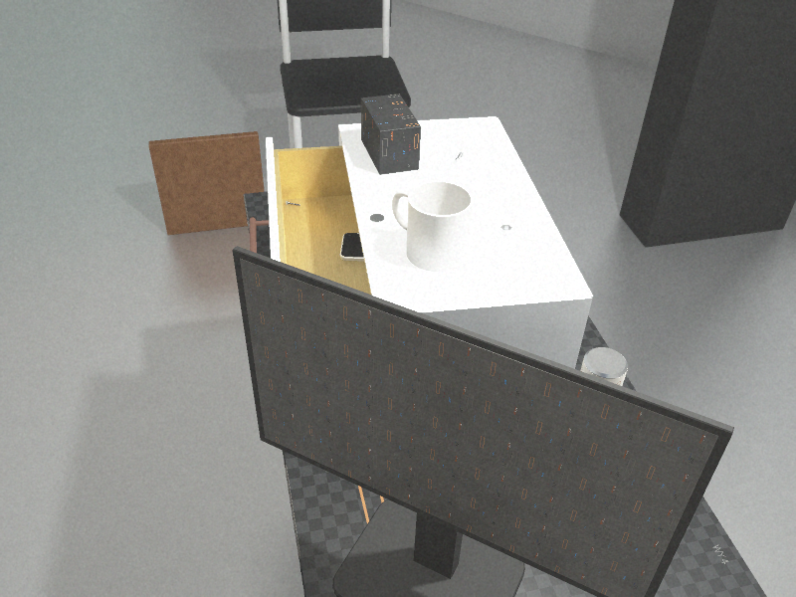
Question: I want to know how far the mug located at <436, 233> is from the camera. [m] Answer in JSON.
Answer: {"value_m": 1.009}

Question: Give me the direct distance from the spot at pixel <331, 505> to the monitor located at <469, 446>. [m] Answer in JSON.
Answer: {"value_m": 0.364}

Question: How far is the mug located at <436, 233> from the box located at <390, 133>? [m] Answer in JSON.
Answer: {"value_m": 0.261}

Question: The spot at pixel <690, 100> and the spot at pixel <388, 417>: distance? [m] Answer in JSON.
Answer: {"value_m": 2.014}

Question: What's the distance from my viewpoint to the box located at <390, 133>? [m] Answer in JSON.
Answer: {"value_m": 1.196}

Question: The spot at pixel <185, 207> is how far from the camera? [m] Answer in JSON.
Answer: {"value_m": 2.756}

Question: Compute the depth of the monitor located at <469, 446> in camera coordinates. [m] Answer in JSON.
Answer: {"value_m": 0.805}

